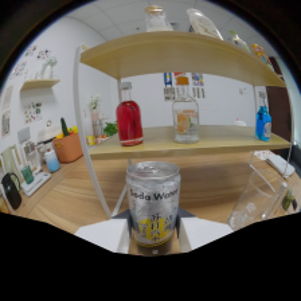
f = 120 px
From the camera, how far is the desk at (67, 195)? 28.9 cm
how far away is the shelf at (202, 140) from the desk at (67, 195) 40.1 cm
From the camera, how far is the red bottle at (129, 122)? 16.4 cm
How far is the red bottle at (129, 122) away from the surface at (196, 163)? 35.3 cm
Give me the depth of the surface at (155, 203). 9.0 cm
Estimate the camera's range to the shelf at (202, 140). 17.1 cm
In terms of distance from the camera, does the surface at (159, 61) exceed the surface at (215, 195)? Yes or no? No
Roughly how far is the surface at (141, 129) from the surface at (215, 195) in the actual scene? 24.5 cm
